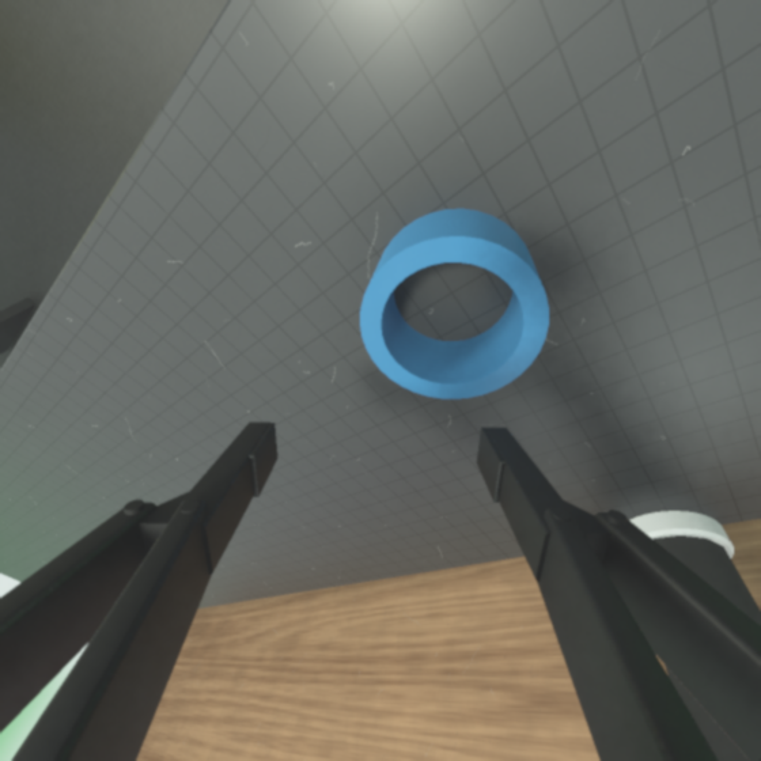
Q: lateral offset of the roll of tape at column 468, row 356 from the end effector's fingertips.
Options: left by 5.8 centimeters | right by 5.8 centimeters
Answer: right by 5.8 centimeters
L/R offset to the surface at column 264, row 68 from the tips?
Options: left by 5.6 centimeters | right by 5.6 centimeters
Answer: left by 5.6 centimeters
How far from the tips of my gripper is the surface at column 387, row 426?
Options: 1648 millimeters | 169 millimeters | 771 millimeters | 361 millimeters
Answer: 169 millimeters
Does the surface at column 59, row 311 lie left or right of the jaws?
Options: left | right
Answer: left
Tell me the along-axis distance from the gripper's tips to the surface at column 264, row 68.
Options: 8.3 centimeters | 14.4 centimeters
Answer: 8.3 centimeters
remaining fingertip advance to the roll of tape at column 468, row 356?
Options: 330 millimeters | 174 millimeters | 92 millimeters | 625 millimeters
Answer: 92 millimeters
